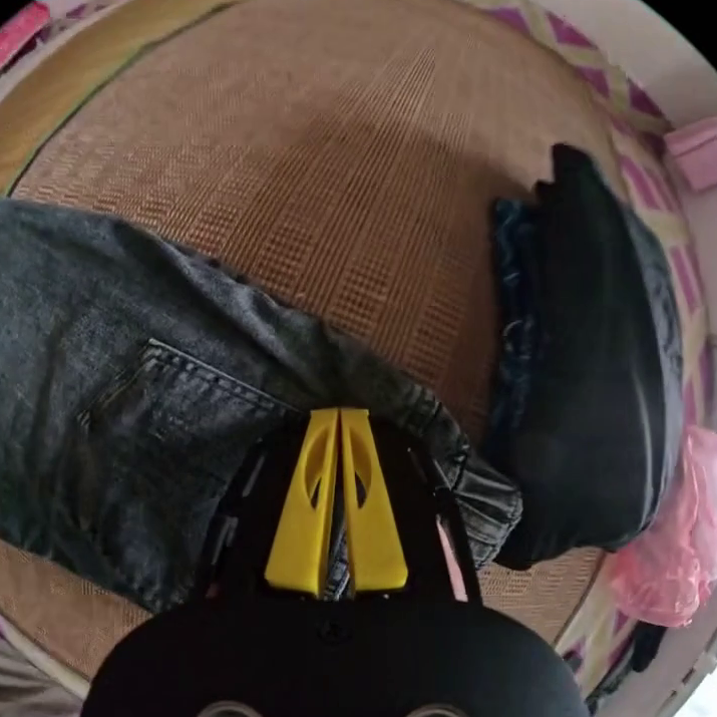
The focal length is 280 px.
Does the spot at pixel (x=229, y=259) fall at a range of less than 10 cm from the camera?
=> no
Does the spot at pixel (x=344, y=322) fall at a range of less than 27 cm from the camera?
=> yes
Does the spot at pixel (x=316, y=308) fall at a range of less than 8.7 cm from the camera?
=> no
